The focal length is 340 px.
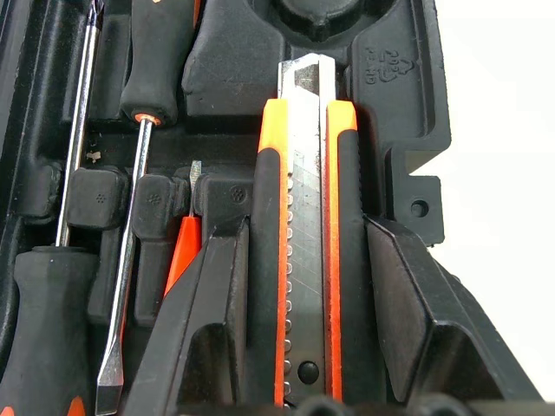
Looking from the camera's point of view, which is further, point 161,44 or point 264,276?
point 161,44

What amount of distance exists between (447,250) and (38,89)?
15.8cm

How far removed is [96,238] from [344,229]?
0.085 metres

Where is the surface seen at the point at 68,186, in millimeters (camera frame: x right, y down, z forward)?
(-68, -8, 112)

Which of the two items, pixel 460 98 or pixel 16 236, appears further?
pixel 460 98

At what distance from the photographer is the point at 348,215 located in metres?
0.089

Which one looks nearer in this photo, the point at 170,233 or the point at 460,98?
the point at 170,233

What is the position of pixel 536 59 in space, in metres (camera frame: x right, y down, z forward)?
(0.104, -0.061, 0.135)

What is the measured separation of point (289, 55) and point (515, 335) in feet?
0.411

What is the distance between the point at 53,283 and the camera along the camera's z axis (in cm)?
10.4

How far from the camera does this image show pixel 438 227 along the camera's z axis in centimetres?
9.7

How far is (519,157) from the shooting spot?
129mm

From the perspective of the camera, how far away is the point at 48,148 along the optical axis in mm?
121

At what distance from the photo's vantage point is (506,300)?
0.120m

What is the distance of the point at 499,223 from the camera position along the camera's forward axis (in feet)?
0.410

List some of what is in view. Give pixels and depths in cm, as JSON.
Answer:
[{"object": "utility knife", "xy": [305, 234], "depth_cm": 9.1}, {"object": "small all-orange screwdriver", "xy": [183, 250], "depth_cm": 10.8}]

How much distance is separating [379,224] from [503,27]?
0.117m

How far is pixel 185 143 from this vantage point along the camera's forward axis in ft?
0.432
